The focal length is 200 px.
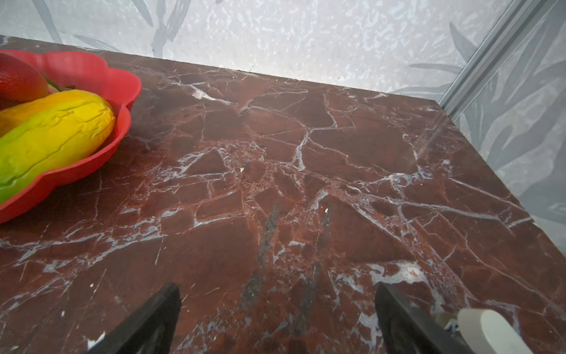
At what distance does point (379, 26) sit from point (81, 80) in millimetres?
455

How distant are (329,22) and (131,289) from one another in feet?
1.439

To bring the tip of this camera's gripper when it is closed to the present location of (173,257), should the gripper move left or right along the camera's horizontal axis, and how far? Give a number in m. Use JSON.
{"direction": "left", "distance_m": 0.082}

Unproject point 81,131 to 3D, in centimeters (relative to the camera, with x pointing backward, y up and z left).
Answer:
(-17.5, 3.8, 16.9)

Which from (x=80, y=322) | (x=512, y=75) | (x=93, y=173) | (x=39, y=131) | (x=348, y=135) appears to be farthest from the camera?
(x=512, y=75)

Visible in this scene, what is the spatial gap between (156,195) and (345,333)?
0.196 m

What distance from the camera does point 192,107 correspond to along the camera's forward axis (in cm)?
29.4

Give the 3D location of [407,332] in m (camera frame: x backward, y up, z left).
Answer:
(-0.073, -0.053, -0.048)

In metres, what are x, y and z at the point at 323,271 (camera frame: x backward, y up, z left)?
(-0.169, -0.074, -0.040)

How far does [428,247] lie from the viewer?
0.633 ft

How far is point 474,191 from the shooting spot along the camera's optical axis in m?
0.249

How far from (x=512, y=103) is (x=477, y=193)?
0.641ft

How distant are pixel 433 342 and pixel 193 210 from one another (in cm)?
18.2

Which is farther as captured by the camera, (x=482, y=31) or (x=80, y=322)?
(x=482, y=31)

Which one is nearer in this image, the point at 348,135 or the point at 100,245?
the point at 100,245

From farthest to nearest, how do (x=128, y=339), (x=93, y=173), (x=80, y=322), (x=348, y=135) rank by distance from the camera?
1. (x=348, y=135)
2. (x=93, y=173)
3. (x=80, y=322)
4. (x=128, y=339)

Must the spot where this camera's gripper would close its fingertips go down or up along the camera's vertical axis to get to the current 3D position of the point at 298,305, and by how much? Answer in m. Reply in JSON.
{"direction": "down", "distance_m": 0.040}

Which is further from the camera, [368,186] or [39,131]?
[368,186]

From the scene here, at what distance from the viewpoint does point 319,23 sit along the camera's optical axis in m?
0.352

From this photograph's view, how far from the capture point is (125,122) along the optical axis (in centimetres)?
18.3

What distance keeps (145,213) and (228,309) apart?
111 millimetres

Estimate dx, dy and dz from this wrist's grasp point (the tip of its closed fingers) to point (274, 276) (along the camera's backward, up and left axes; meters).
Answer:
(-0.068, -0.024, -0.001)

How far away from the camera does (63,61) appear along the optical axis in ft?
0.815

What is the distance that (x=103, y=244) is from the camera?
0.535ft

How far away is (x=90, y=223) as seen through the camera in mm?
173

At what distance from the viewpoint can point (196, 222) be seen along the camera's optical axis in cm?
18.4

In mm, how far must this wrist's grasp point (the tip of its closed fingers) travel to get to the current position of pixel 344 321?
90
